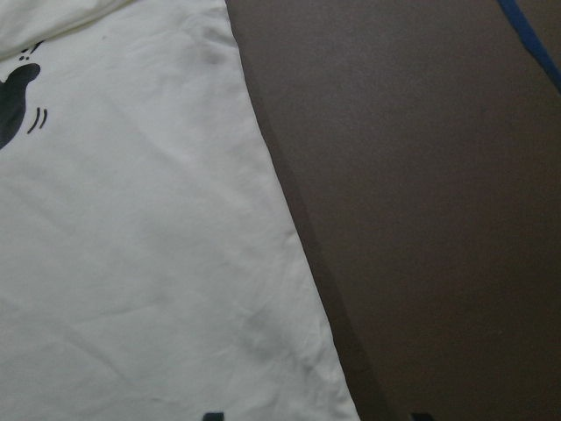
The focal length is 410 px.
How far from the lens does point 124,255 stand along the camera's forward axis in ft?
0.833

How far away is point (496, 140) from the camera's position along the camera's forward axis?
0.764 feet

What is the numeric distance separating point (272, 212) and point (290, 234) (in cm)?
1.8

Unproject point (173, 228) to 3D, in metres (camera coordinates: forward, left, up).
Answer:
(0.253, 0.068, -0.012)

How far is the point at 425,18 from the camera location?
26.4 cm

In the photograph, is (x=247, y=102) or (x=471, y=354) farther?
(x=247, y=102)

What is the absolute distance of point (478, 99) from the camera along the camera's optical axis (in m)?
0.242

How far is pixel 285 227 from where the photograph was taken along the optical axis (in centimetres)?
23.8

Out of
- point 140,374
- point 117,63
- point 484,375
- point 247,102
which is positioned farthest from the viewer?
point 117,63

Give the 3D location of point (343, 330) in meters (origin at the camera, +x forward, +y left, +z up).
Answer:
(0.219, -0.033, -0.066)

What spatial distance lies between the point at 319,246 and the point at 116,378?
0.458ft

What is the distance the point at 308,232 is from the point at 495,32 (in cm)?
17.2

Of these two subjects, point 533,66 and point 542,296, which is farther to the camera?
point 533,66

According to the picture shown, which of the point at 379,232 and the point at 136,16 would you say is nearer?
the point at 379,232

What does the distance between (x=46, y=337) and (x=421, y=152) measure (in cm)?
25.3

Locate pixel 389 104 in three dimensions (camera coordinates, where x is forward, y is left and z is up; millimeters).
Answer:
(251, -67, 65)

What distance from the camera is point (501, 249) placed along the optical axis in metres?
0.216

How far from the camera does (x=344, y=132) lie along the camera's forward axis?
252mm

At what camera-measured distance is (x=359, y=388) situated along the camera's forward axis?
0.210 m

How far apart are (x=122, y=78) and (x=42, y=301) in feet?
0.529

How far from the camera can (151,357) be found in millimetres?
233

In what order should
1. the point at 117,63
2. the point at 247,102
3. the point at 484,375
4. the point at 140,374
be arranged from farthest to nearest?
the point at 117,63 → the point at 247,102 → the point at 140,374 → the point at 484,375

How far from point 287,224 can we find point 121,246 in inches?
4.23
